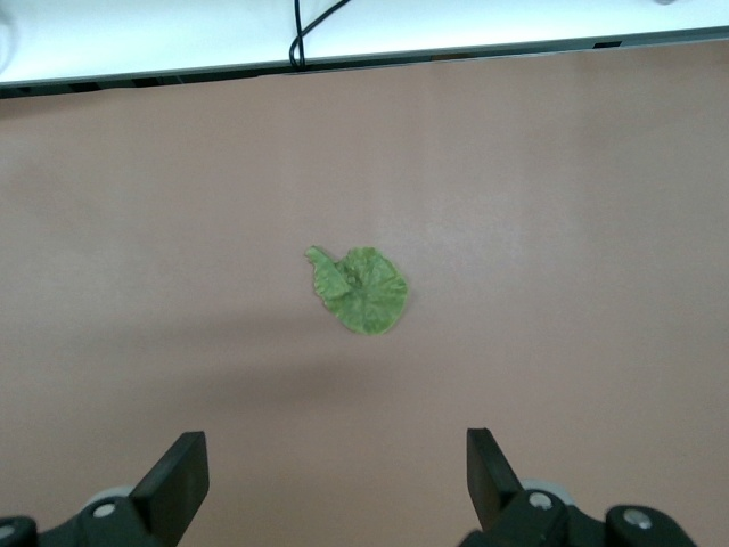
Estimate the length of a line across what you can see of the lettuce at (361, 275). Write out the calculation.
Physical span ≈ 10.0 cm
Edges: (328, 309), (382, 255)
Apparent span = sqrt((382 - 328)^2 + (309 - 255)^2) = 76 px
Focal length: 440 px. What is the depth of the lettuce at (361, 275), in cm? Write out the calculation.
Distance = focal length * physical span / apparent span = 440 * 10.0 / 76 = 57.9 cm
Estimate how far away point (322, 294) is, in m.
0.576
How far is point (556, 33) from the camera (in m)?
0.569
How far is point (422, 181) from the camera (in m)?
0.578
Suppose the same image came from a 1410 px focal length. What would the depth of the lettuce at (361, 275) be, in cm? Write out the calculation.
Distance = focal length * physical span / apparent span = 1410 * 10.0 / 76 = 185.5 cm
